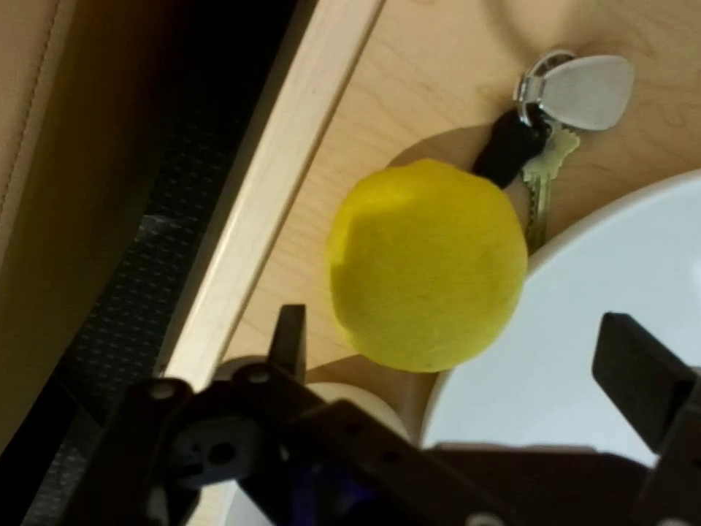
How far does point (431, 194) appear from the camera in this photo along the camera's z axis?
0.172m

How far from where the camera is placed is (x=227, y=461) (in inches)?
4.43

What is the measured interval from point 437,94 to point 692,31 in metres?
0.096

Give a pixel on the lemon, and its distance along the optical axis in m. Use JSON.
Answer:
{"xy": [428, 256], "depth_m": 0.171}

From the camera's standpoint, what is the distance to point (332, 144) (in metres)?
0.192

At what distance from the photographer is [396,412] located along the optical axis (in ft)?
0.830

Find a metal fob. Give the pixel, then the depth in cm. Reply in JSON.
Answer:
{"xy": [581, 90], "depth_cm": 18.8}

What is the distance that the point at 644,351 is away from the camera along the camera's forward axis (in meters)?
0.135

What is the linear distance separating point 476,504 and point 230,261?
150mm

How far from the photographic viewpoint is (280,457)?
0.101 m

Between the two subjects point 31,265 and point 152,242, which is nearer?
point 31,265

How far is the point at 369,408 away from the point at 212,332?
72 millimetres

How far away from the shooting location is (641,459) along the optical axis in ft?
0.921

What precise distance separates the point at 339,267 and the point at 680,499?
12.4 cm

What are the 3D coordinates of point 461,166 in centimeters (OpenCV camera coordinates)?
(4.2, -3.7, 20.2)

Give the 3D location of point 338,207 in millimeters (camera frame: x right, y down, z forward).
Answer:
(-5, -21, 203)

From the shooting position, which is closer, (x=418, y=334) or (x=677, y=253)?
(x=418, y=334)

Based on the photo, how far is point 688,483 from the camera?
0.076 metres

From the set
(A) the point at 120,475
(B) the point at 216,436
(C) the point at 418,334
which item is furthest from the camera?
(C) the point at 418,334
